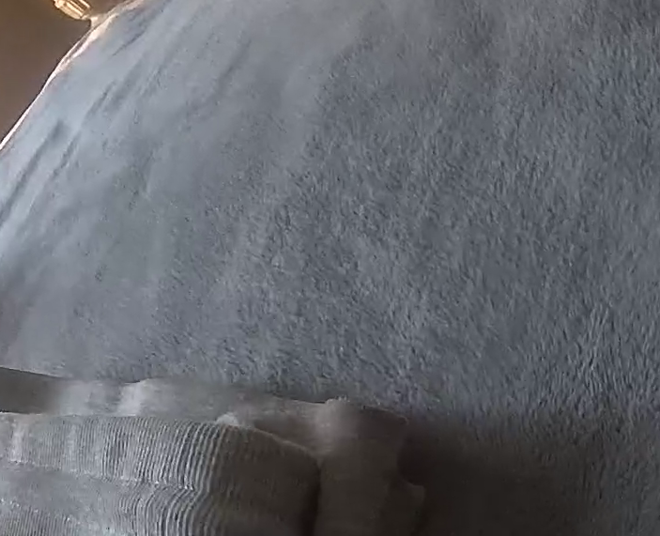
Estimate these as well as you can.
The ribbed hem seen at (145, 485) is at a depth of 15 centimeters.
The point at (161, 64) is at a depth of 57 centimeters.
The point at (465, 140) is at a depth of 26 centimeters.
